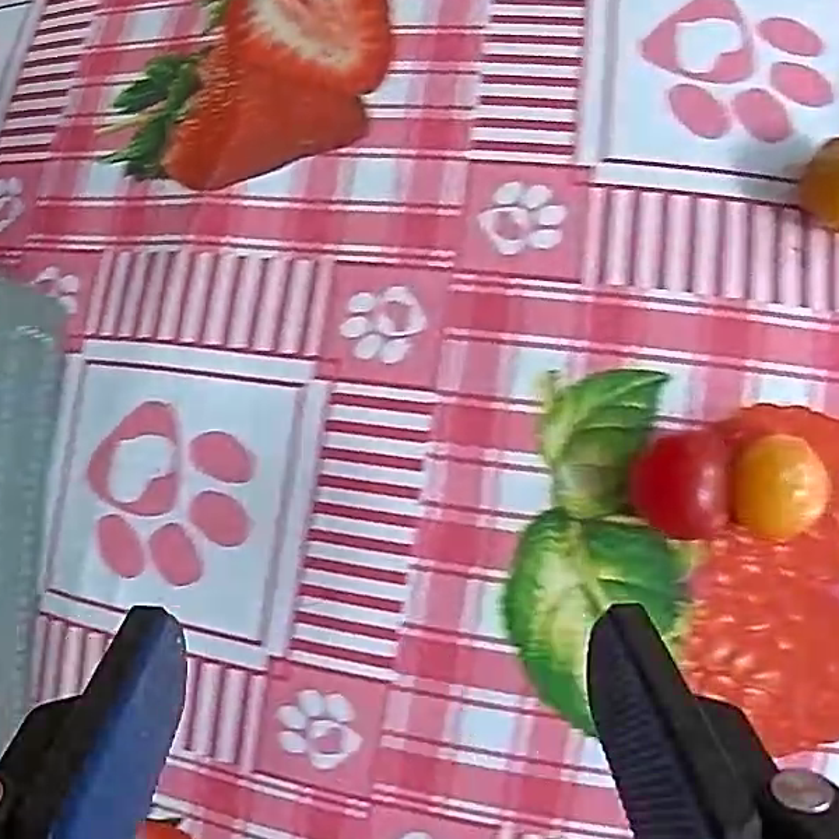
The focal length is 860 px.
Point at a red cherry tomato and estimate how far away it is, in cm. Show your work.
Location: (680, 478)
Edges: (680, 431), (680, 539)
Size in pixels = 539 − 431 = 108 px
Actual size ≈ 2.1 cm
Distance = focal length × actual size / size in pixels = 860 × 2.1 / 108 = 16.7 cm
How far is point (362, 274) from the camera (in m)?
0.20
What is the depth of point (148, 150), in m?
0.23
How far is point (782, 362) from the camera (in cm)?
17.4
